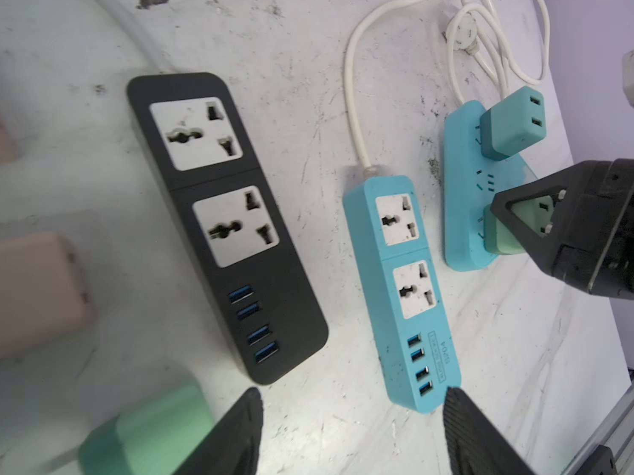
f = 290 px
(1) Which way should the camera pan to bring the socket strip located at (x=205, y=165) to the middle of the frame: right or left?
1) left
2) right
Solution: 1
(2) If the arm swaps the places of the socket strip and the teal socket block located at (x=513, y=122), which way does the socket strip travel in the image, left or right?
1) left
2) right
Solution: 2
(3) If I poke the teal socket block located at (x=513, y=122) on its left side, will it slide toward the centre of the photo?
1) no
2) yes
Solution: 1
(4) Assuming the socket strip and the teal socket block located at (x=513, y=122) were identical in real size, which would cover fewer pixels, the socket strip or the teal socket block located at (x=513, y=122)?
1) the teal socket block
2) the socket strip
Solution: 1
